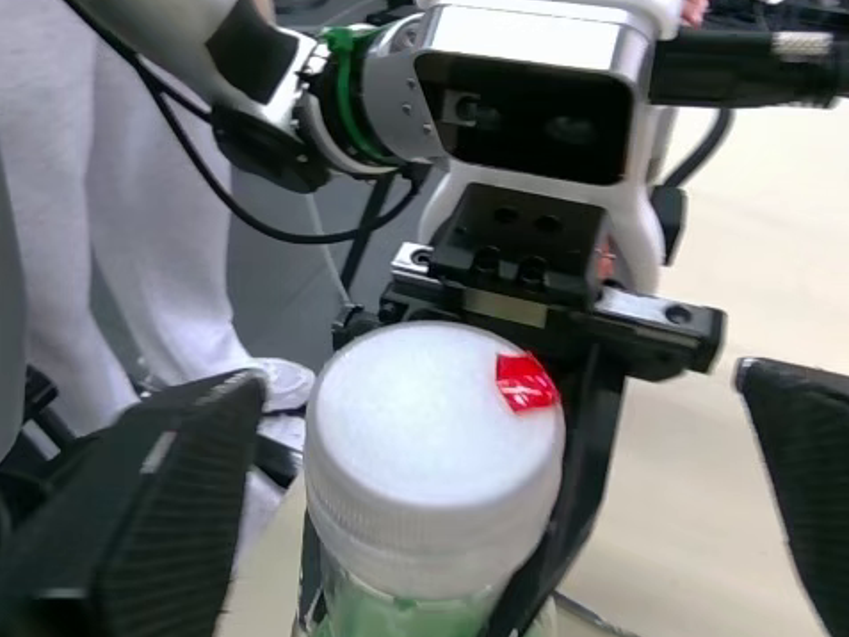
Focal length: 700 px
**camera to the white cap at (x=431, y=481) distance pls
Tell me briefly.**
Estimated at 10.2 cm.

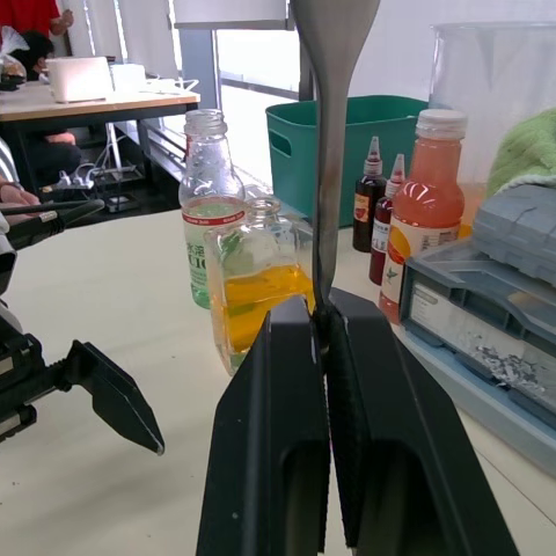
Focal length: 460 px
**camera to the juice bottle at (x=429, y=203) distance pls
Tell me briefly.**
Estimated at 39.4 cm.

